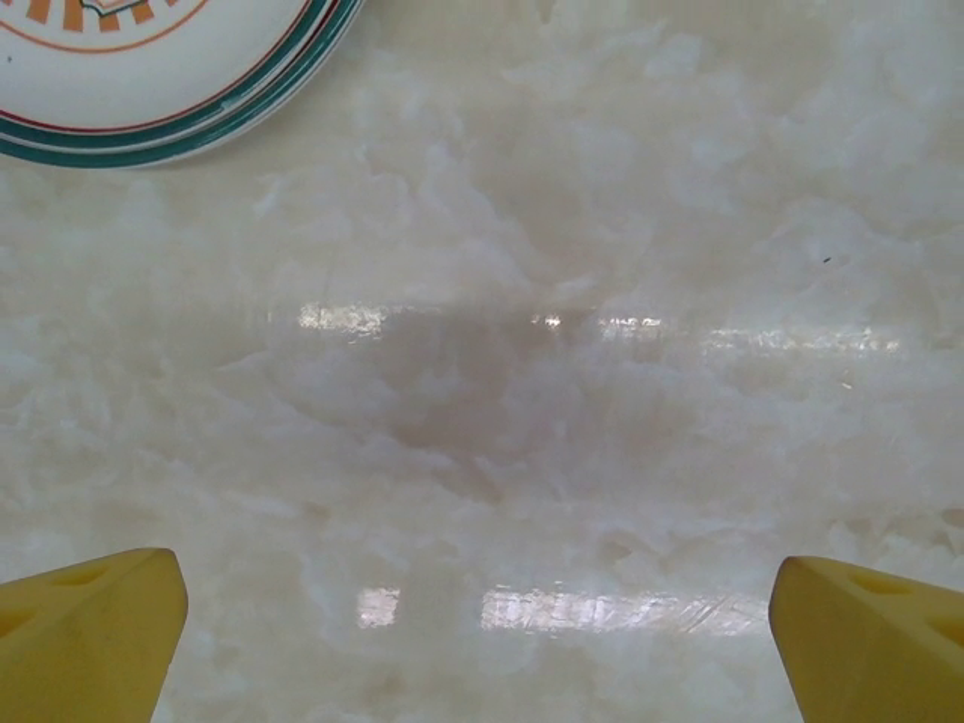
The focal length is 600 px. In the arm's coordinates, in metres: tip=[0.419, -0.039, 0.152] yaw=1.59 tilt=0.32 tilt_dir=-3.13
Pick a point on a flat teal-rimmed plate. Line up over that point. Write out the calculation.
Flat teal-rimmed plate: at (151, 61)
Going straight down, the gripper lands at: (475, 408)
Offset right in the image ≈ -0.110 m
Offset up in the image ≈ 0.121 m
Image right, in the arm's axes = (cos(yaw), sin(yaw)) = (cos(1.59), sin(1.59)) = (-0.019, 1.000)
Image up, in the arm's axes = (-sin(yaw), cos(yaw)) = (-1.000, -0.019)
Move = offset right × image right + offset up × image up = -0.110 × (-0.019, 1.000) + 0.121 × (-1.000, -0.019) = (-0.119, -0.112) m
Goal = tip + move = (0.419, -0.039) + (-0.119, -0.112) = (0.300, -0.151) m
Distance to move = √((-0.119)² + (-0.112)²) = 0.163 m
Lined up already (within 0.02 m)? 0.163 ≥ 0.02, so no
